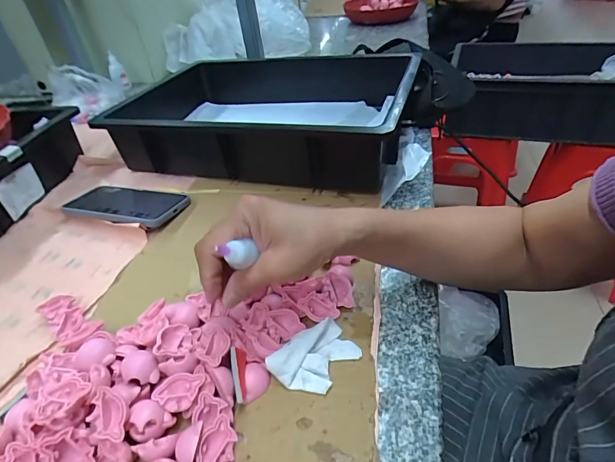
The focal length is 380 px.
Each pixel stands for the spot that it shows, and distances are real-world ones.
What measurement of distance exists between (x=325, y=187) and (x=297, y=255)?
0.25 metres

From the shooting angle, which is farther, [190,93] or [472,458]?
[190,93]

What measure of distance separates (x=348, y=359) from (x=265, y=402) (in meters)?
0.08

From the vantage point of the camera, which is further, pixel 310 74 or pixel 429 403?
pixel 310 74

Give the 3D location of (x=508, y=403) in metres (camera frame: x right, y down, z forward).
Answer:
(0.203, 0.174, 0.387)

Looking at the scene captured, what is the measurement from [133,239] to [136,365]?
0.740 ft

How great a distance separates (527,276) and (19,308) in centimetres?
51.7

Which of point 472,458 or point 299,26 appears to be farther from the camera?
point 299,26

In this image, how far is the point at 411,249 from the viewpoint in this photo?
0.33 metres

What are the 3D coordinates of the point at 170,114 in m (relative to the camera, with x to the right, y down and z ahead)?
(-0.242, -0.206, 0.674)

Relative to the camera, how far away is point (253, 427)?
0.951ft

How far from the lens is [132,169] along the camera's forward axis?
0.61 metres

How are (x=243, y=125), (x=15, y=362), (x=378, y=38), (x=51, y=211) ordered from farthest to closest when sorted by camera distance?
(x=378, y=38), (x=51, y=211), (x=243, y=125), (x=15, y=362)

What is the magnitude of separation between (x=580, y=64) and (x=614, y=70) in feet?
0.33

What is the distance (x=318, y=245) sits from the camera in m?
0.28

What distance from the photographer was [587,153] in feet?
3.65

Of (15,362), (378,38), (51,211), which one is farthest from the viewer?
(378,38)

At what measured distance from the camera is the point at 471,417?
409mm

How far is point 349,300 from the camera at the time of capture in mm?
368

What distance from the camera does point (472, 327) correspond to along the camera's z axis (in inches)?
39.21

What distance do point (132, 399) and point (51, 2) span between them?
0.95m

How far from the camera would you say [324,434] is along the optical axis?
0.28 m

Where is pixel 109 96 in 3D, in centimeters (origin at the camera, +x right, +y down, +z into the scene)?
(-43.7, -29.6, 84.2)
